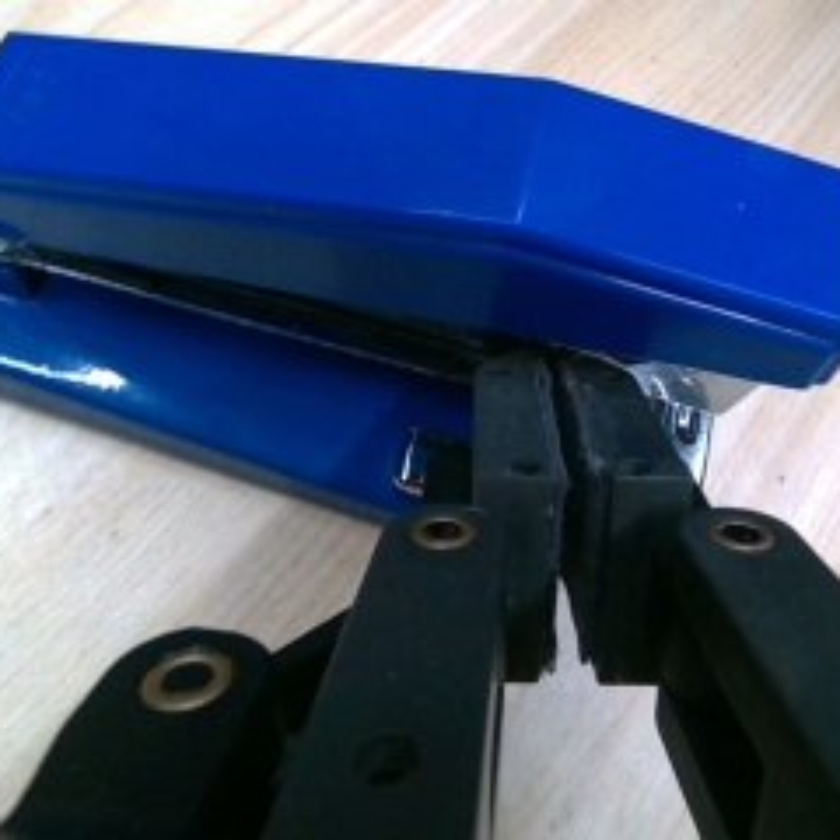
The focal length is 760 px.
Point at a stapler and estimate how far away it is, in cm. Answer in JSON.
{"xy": [222, 246], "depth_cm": 8.6}
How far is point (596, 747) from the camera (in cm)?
11.6
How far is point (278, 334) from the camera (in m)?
0.105
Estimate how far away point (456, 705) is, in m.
0.054
